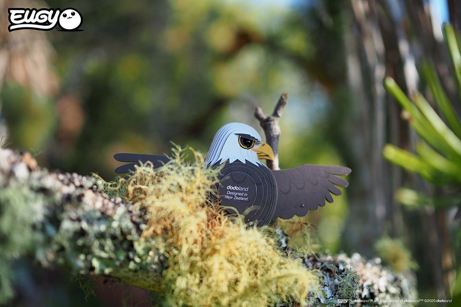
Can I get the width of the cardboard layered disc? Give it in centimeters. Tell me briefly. About 3.5 cm, judging by the image.
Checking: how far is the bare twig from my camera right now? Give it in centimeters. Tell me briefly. Looks like 29.3 cm.
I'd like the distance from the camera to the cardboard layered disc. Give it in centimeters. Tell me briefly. Depth: 25.1 cm.
